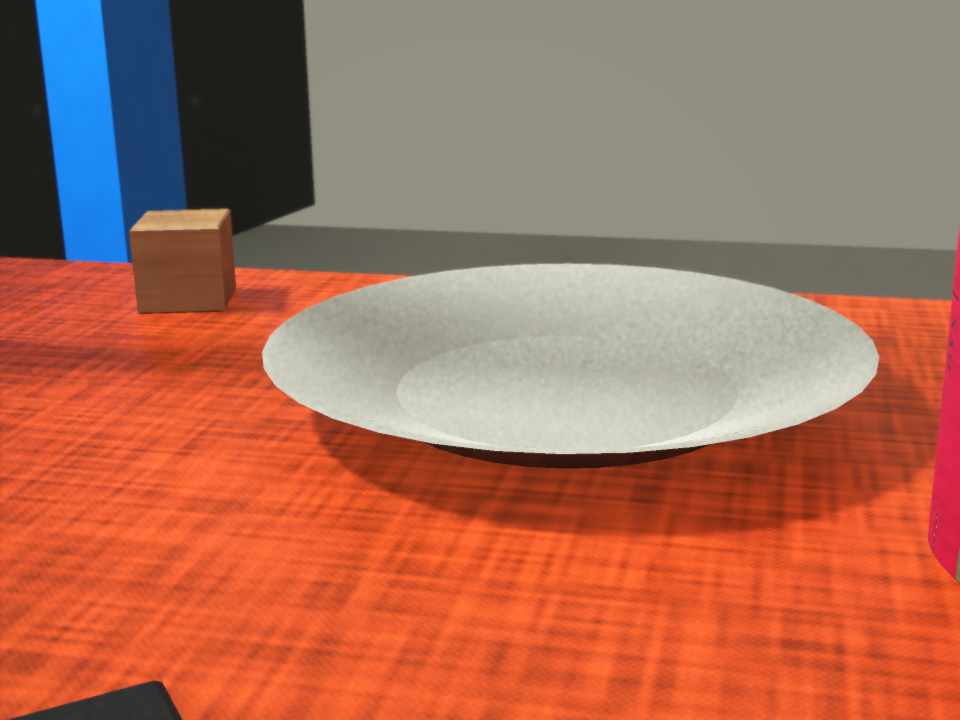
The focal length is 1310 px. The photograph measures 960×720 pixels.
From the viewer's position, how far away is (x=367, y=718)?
25.3cm

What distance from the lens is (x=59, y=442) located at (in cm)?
39.2

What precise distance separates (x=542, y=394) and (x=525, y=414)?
18 mm

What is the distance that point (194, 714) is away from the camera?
25.5 cm

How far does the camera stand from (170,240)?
0.512 metres

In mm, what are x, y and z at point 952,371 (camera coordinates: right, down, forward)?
(104, 3, 287)

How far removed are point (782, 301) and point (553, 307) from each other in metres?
0.083

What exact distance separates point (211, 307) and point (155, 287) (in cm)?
2.3

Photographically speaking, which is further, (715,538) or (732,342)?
(732,342)

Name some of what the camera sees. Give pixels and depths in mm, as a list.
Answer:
- cube (183, 261): 515 mm

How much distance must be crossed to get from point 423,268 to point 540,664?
13.340ft

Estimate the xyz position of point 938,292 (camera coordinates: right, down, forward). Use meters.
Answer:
(1.384, -0.204, 3.941)

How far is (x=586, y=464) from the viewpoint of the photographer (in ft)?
1.189

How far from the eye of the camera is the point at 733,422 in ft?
1.239

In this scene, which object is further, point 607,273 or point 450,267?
point 450,267

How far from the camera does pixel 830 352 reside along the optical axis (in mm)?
410

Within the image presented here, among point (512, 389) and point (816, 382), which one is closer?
point (816, 382)

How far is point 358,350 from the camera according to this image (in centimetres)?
43.6
